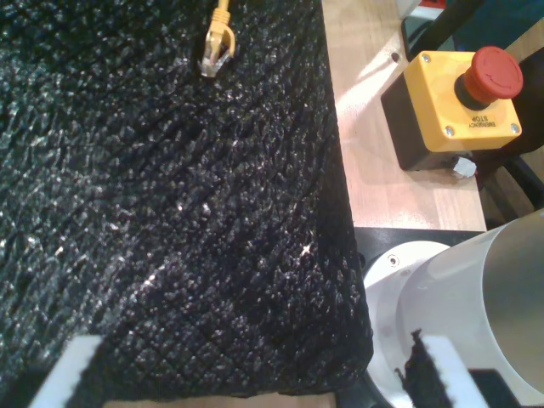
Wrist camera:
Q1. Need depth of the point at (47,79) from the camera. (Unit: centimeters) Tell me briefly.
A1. Somewhere near 24.0 centimeters.

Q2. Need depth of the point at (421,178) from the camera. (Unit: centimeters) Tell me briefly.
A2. Somewhere near 39.8 centimeters.

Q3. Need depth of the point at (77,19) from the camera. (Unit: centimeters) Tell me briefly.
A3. Somewhere near 26.0 centimeters.

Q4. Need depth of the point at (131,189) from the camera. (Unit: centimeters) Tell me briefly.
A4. Somewhere near 23.0 centimeters.

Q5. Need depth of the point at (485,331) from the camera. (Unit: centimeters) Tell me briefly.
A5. Somewhere near 24.2 centimeters.

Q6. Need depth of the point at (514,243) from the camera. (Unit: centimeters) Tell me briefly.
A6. Somewhere near 23.7 centimeters.

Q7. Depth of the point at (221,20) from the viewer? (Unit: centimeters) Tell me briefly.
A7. Roughly 27.6 centimeters.

